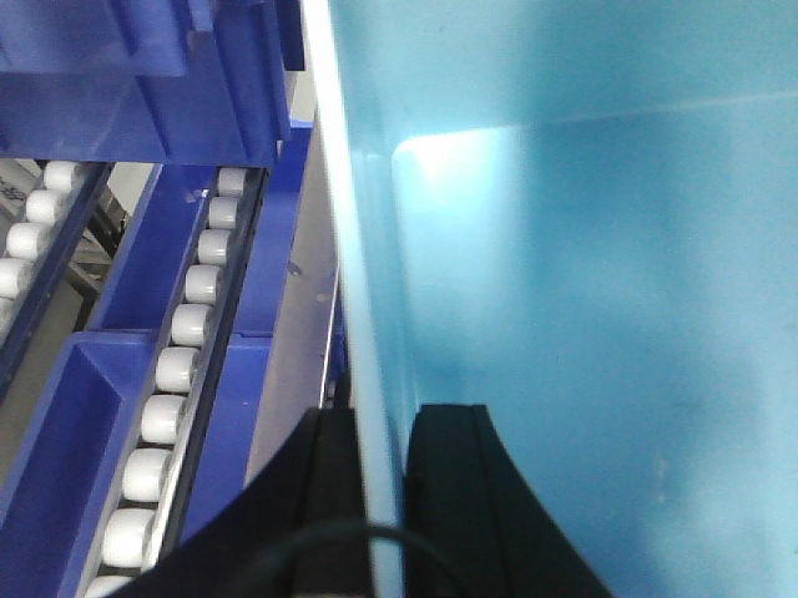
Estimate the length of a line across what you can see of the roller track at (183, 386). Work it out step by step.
Real size: about 4.3 cm
Edge pixels: (150, 376), (212, 396)
Size in pixels = sqrt((212 - 150)^2 + (396 - 376)^2) = 65 px
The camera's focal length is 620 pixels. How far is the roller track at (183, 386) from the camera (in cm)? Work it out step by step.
Distance = focal length * real size / size in pixels = 620 * 4.3 / 65 = 41.0 cm
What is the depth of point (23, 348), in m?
0.453
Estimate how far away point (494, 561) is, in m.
0.074
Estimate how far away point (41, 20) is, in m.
0.325
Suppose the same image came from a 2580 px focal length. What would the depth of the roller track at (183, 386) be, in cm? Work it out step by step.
Distance = focal length * real size / size in pixels = 2580 * 4.3 / 65 = 170.7 cm
